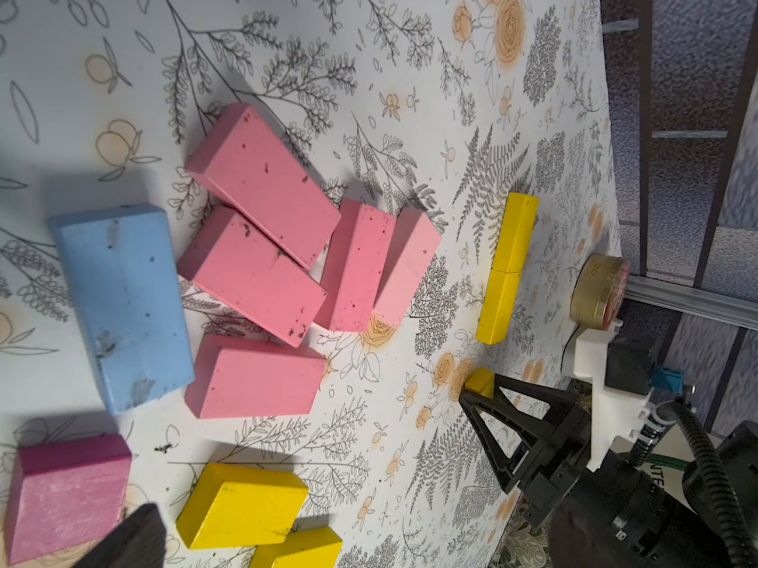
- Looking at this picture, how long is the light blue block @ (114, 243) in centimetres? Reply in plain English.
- A ruler laid along the light blue block @ (114, 243) would read about 6.1 cm.
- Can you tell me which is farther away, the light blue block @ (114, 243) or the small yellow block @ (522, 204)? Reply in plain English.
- In terms of distance to the camera, between the light blue block @ (114, 243) and the small yellow block @ (522, 204) the larger belongs to the small yellow block.
